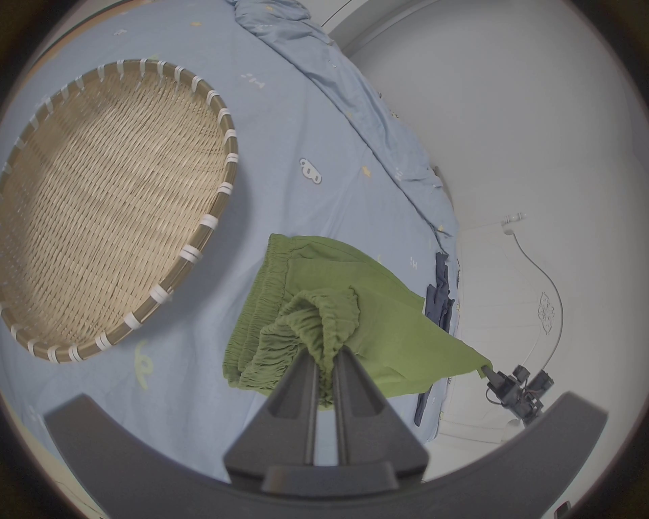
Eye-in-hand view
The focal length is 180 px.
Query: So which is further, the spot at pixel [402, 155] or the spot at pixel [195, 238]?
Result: the spot at pixel [402, 155]
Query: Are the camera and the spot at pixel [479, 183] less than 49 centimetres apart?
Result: nope
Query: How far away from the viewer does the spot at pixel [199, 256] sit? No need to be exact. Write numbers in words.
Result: ten centimetres
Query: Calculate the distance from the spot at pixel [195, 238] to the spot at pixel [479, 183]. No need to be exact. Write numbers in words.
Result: two hundred three centimetres
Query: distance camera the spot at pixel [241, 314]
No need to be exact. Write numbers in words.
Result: eighteen centimetres
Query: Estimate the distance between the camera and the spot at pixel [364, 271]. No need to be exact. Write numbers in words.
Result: thirty-one centimetres
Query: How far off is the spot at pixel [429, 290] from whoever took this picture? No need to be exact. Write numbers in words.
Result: fifty-seven centimetres
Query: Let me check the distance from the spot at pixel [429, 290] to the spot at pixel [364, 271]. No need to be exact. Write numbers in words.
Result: forty-two centimetres
